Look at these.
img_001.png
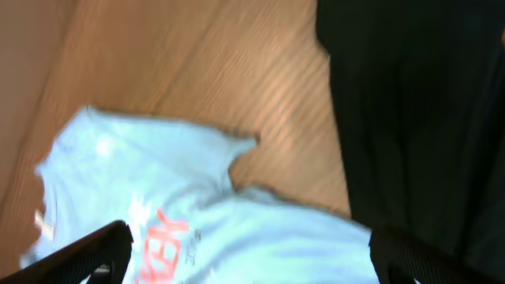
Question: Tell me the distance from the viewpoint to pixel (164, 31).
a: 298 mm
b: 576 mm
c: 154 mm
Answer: a: 298 mm

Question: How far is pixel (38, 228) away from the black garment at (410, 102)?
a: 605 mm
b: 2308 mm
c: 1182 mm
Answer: a: 605 mm

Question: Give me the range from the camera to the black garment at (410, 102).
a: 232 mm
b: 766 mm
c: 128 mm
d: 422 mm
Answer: a: 232 mm

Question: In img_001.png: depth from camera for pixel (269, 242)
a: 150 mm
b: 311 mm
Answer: b: 311 mm

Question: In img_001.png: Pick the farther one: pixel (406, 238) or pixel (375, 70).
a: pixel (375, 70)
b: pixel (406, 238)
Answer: a: pixel (375, 70)

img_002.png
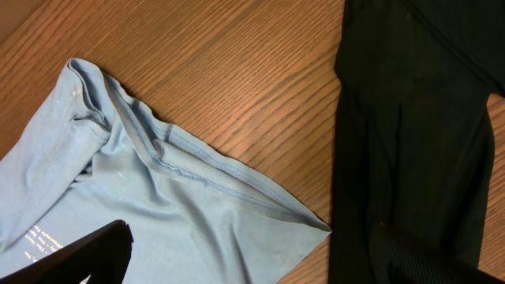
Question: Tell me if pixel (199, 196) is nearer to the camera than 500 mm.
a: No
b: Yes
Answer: b: Yes

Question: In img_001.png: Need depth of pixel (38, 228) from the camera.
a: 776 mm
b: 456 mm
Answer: b: 456 mm

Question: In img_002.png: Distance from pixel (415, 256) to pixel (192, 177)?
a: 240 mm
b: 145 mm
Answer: a: 240 mm

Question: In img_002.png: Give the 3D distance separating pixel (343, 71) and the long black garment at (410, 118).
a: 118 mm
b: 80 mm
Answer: b: 80 mm

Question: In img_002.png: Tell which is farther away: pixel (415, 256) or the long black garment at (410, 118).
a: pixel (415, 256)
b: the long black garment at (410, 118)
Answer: b: the long black garment at (410, 118)

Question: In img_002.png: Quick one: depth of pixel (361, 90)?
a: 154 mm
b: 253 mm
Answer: b: 253 mm

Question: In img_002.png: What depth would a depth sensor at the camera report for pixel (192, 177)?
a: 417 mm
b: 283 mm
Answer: b: 283 mm

